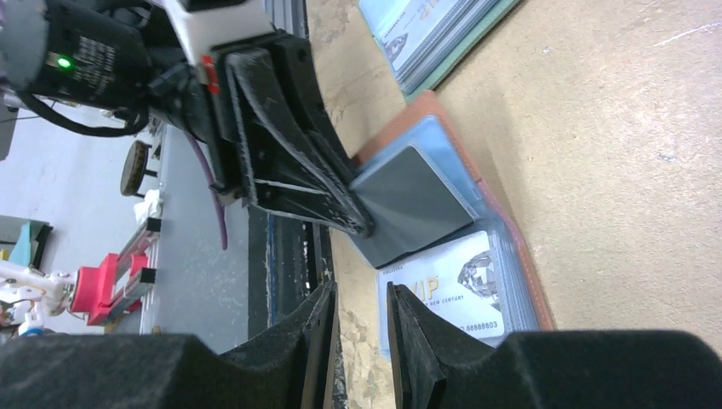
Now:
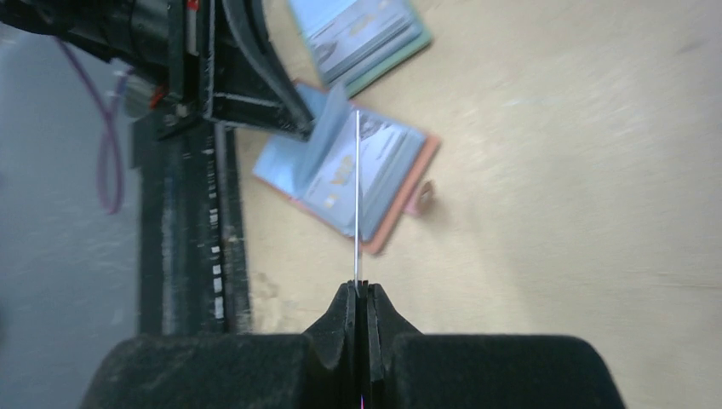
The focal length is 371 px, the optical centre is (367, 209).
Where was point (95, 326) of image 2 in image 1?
hidden
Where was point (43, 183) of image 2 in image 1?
[190, 227]
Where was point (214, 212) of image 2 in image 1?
[305, 244]
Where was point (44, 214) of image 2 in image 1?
[191, 254]
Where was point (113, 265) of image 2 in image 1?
[231, 301]
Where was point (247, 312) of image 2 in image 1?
[339, 357]
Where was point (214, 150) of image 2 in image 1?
hidden
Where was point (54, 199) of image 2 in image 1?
[196, 241]
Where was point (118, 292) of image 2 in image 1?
[235, 328]
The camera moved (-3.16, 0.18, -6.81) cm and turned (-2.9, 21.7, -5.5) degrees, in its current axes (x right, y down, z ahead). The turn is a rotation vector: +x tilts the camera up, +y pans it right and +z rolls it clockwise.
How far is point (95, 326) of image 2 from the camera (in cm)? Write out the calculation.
In image 1: hidden, so can't triangulate
Estimated depth ~ 41.0 cm
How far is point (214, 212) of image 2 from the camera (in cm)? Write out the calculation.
In image 1: (305, 244)
Lens distortion: small
Corrected for the turn = (305, 244) rotated by (2.9, -21.7, 5.5) degrees = (140, 214)
Shift in x = 140 - 214 = -74 px
Pixels from centre = 140 - 367 = -227 px
Depth = (focal length * move right - pixels from centre * move ahead) / shift = (371 * (-3.16) - (-227) * (-6.81)) / (-74) = (-1172.36 - 1545.87) / (-74) = -2718.23 / (-74) = 36.7 cm
